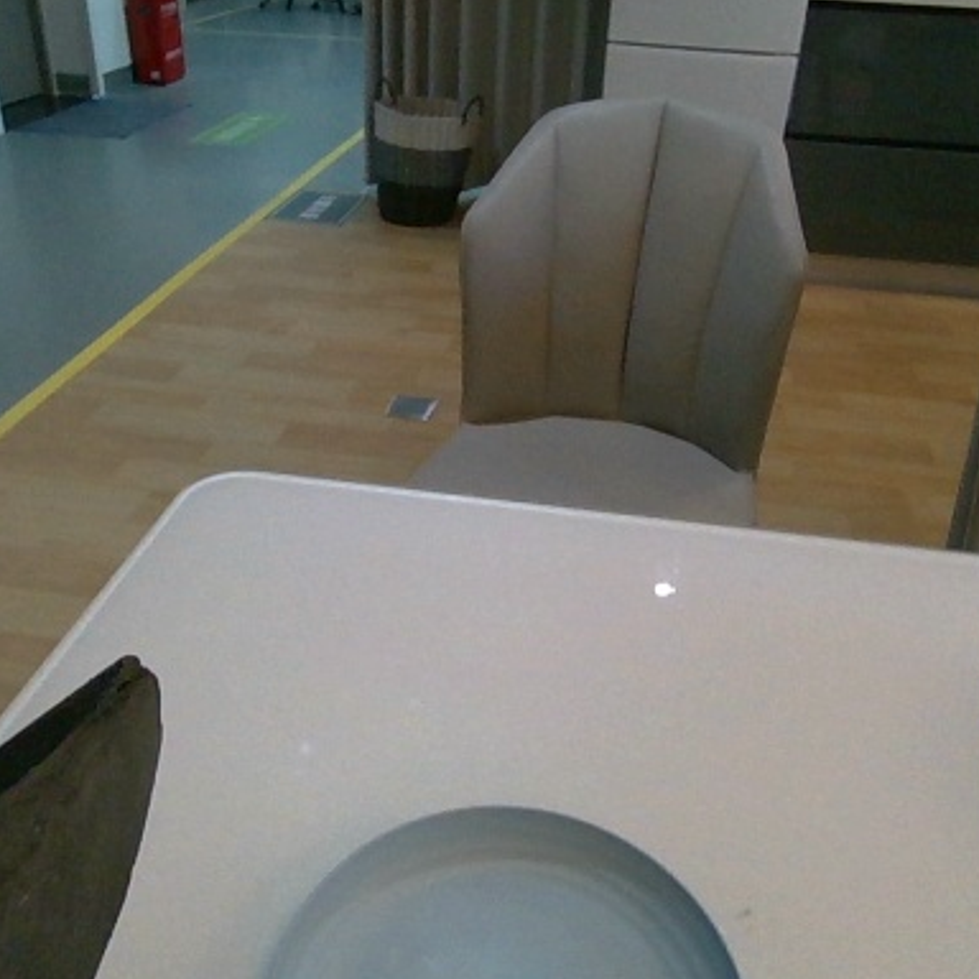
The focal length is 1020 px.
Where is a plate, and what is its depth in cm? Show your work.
Pixel: (495, 944)
Edges: (281, 945), (722, 945)
Span in pixels = 722 - 281 = 441 px
Physical span ≈ 19.4 cm
Distance from the camera = focal length × physical span / span in pixels = 1020 × 19.4 / 441 = 44.9 cm
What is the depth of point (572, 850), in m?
0.486
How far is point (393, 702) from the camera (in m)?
0.618
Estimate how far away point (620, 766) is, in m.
0.571
